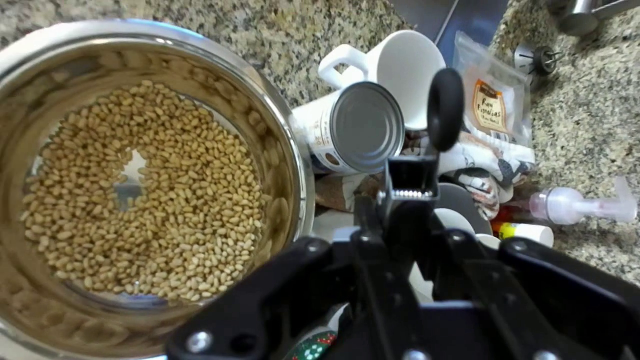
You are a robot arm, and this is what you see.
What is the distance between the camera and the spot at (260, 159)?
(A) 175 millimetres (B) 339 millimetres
B
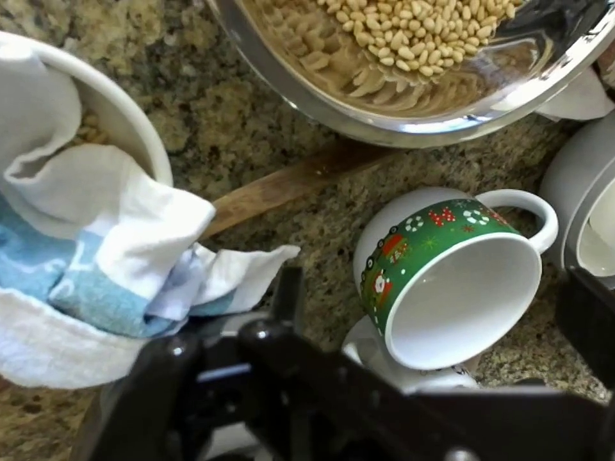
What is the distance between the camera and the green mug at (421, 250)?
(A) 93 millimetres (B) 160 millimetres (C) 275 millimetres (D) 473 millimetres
C
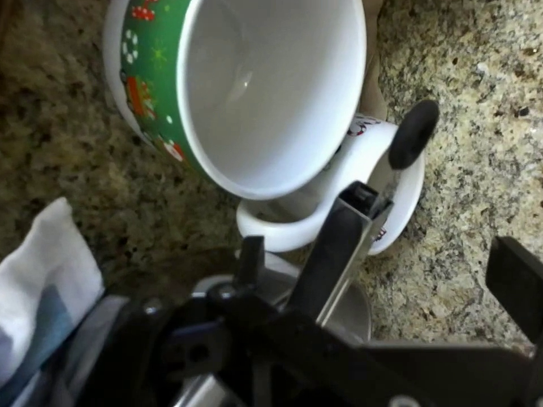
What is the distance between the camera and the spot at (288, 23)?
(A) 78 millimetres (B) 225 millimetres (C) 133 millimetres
B
